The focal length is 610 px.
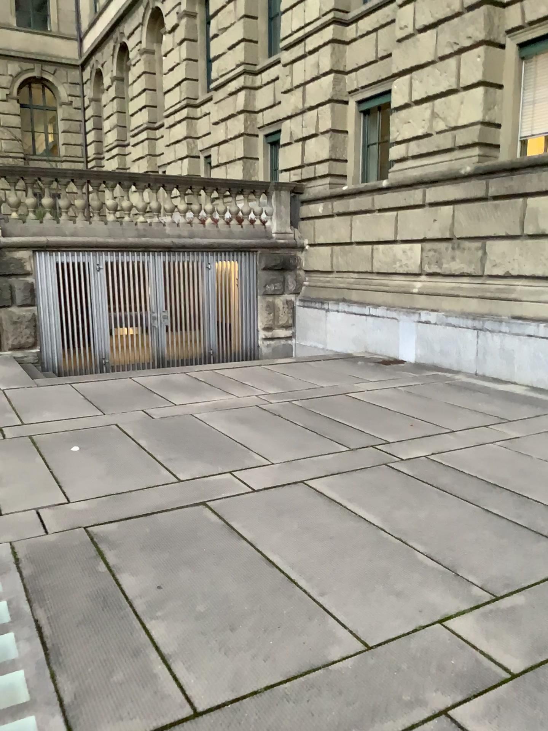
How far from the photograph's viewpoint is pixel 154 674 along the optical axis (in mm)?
2248

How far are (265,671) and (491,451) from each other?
10.1 ft

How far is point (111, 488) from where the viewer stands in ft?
13.2

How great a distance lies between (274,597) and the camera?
2.77 metres

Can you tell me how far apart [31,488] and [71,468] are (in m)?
0.41

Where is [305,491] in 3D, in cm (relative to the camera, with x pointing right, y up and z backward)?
(22, -89, -404)

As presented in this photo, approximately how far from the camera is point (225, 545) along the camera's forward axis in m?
3.27

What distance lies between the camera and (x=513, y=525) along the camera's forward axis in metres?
3.49

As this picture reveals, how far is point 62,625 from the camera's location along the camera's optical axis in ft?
8.30

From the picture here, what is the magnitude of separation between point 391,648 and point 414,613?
0.27 m

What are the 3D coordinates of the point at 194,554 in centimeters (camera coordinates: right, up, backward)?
(-41, -103, -316)

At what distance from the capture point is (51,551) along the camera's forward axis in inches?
124

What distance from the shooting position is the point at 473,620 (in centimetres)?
259

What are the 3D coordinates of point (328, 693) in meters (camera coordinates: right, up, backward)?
(0.20, -1.19, -2.15)

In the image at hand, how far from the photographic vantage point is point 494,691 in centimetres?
217

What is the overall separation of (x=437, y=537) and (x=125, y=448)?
2.56 metres
